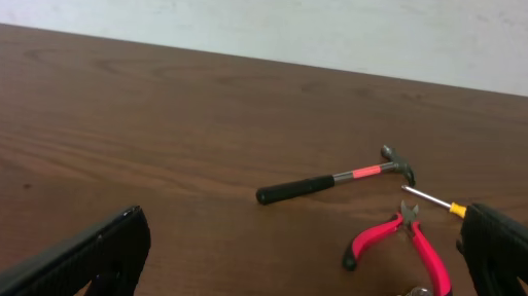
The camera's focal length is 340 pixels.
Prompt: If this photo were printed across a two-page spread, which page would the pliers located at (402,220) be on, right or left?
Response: Right

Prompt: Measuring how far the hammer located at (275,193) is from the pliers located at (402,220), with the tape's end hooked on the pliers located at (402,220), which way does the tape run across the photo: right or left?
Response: Left

